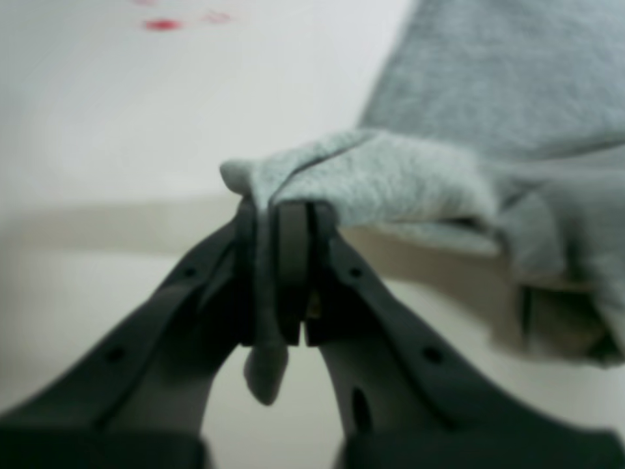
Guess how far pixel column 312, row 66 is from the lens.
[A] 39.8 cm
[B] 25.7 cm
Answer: [B]
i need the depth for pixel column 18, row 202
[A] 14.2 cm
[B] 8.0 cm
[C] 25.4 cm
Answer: [C]
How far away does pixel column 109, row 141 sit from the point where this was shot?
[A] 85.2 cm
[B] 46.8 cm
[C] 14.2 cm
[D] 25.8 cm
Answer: [D]
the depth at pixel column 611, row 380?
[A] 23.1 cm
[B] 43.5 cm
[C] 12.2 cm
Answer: [A]
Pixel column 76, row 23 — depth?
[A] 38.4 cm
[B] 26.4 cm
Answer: [B]
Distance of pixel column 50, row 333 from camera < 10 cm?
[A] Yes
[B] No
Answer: [B]
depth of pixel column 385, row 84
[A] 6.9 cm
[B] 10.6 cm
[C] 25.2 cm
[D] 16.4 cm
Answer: [C]
